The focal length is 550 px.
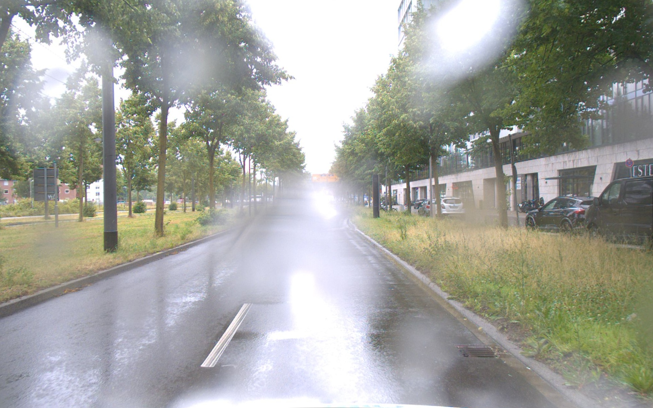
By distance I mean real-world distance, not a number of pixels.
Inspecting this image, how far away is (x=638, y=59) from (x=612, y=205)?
573 cm

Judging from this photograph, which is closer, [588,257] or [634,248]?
[634,248]

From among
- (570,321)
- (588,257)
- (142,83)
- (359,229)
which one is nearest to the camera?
(570,321)

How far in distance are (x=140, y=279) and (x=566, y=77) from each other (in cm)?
892

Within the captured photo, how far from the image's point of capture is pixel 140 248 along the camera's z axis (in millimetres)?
14891

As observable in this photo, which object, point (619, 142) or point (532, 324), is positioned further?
point (619, 142)

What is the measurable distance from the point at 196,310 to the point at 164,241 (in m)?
9.83

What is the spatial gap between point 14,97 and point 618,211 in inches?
1180

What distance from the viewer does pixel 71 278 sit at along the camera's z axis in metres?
9.32

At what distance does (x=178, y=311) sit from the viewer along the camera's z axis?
7527 mm

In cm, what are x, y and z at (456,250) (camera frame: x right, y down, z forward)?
(233, 79, 984)

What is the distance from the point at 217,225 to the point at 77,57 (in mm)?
13253

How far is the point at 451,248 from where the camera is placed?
11.2 m

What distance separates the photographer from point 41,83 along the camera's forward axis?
1174 inches

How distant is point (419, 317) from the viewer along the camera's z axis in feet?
23.9

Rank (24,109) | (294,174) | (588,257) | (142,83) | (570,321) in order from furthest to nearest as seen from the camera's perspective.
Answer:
(294,174), (24,109), (142,83), (588,257), (570,321)

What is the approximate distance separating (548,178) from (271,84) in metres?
34.0

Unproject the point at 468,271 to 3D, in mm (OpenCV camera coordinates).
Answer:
(2384, 1075, 9184)

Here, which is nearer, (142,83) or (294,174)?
(142,83)

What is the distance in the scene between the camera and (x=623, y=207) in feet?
47.3

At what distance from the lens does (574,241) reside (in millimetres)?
12437

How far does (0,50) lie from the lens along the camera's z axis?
9241 mm

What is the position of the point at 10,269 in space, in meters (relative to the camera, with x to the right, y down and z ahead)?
(-5.51, 1.09, 9.66)
